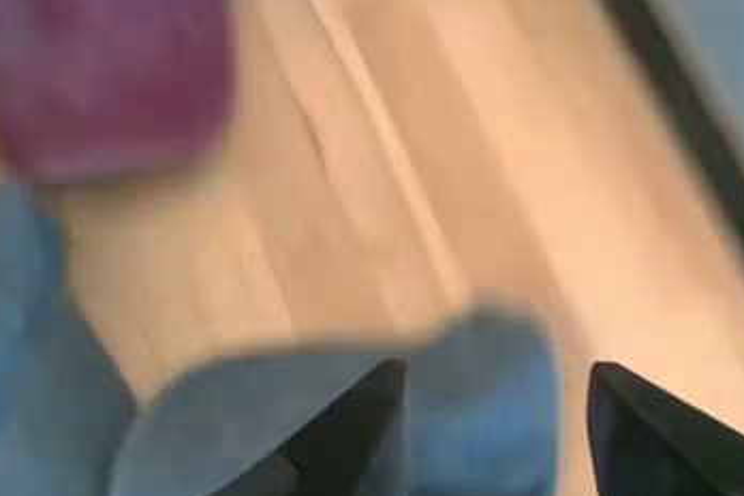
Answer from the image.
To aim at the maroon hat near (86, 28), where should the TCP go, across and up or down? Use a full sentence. Centering the claw on the maroon hat near (86, 28) means moving it 18.6 centimeters to the left and 6.0 centimeters up.
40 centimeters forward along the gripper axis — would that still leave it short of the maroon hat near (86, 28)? no
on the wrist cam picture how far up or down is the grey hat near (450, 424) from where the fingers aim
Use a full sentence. The vertical component of the grey hat near (450, 424)'s offset from the gripper axis, in the wrist image, is 11.9 centimeters down.
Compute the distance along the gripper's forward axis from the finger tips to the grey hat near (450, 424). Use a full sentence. The forward offset of the grey hat near (450, 424) from the gripper's fingertips along the gripper's axis is 19.7 centimeters.
